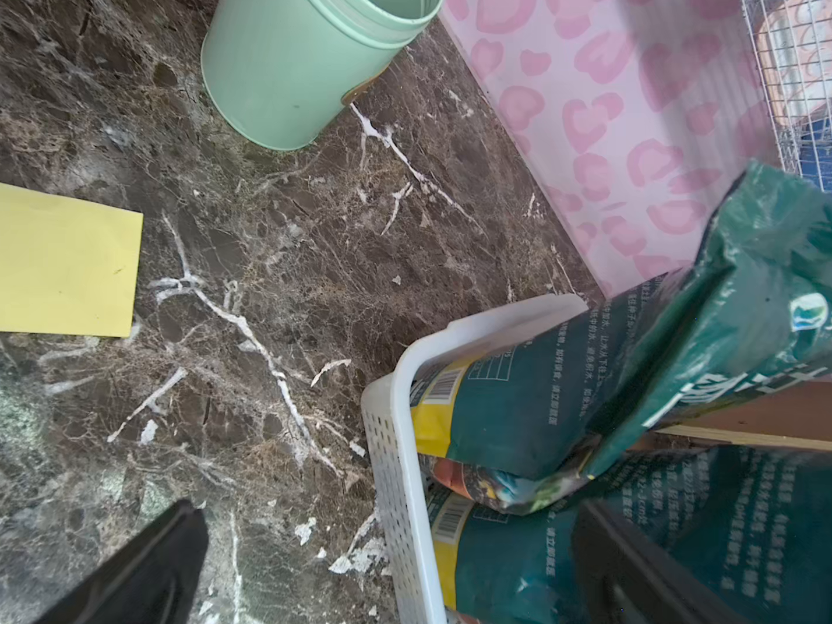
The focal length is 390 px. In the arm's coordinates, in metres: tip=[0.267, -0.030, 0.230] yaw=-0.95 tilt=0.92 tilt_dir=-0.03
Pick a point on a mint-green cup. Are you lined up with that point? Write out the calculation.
Mint-green cup: pixel (306, 33)
Spot straight below the gripper: (186, 438)
Error right in the picture ≈ 0.014 m
Error up in the picture ≈ 0.212 m
Picture right, in the arm's axes = (cos(yaw), sin(yaw)) = (cos(-0.95), sin(-0.95)) = (0.582, -0.813)
Picture up, in the arm's axes = (-sin(yaw), cos(yaw)) = (0.813, 0.582)
Move = error right × picture right + error up × picture up = 0.014 × (0.582, -0.813) + 0.212 × (0.813, 0.582) = (0.181, 0.112) m
Target = tip + move = (0.267, -0.030) + (0.181, 0.112) = (0.448, 0.082) m
Distance to move = √(0.181² + 0.112²) = 0.213 m
Lined up (within 0.02 m)? 0.213 ≥ 0.02, so no
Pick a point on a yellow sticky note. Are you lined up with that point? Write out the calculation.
Yellow sticky note: pixel (50, 261)
Spot straight below the gripper: (186, 438)
Error right in the picture ≈ -0.084 m
Error up in the picture ≈ 0.099 m
Picture right, in the arm's axes = (cos(yaw), sin(yaw)) = (cos(-0.95), sin(-0.95)) = (0.582, -0.813)
Picture up, in the arm's axes = (-sin(yaw), cos(yaw)) = (0.813, 0.582)
Move = error right × picture right + error up × picture up = -0.084 × (0.582, -0.813) + 0.099 × (0.813, 0.582) = (0.032, 0.126) m
Target = tip + move = (0.267, -0.030) + (0.032, 0.126) = (0.299, 0.096) m
Distance to move = √(0.032² + 0.126²) = 0.130 m
Lined up (within 0.02 m)? 0.130 ≥ 0.02, so no
